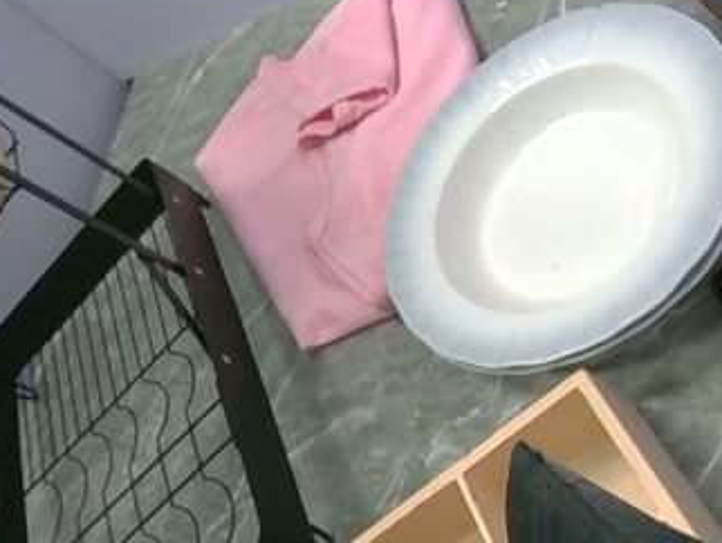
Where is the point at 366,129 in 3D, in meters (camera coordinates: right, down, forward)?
(0.002, -0.100, 0.647)

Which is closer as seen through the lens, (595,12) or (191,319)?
(595,12)

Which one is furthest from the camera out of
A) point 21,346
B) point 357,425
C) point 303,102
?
point 21,346

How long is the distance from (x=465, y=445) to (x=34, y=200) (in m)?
0.64

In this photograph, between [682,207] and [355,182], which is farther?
[355,182]

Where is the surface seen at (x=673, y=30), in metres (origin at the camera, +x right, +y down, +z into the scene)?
(0.154, -0.118, 0.466)

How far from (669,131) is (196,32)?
0.60m

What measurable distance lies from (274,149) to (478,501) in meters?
0.40

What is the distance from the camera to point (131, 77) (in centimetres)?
104.5

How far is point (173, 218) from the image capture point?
693 millimetres

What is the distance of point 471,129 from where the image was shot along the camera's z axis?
1.782 feet

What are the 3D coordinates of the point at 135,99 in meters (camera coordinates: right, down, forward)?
(-0.252, -0.190, 0.985)

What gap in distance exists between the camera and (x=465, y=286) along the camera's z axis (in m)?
0.50

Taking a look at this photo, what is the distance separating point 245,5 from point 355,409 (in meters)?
0.48

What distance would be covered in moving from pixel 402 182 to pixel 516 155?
0.226 feet

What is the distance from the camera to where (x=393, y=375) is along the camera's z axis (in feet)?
1.84

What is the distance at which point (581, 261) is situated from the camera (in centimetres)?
48.0

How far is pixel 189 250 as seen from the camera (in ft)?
2.19

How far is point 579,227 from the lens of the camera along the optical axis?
0.49m

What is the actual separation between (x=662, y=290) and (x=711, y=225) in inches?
1.37

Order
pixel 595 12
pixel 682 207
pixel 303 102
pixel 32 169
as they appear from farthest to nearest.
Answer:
pixel 32 169
pixel 303 102
pixel 595 12
pixel 682 207

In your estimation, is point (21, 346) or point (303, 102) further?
point (21, 346)

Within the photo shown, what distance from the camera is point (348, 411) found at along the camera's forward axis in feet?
1.87
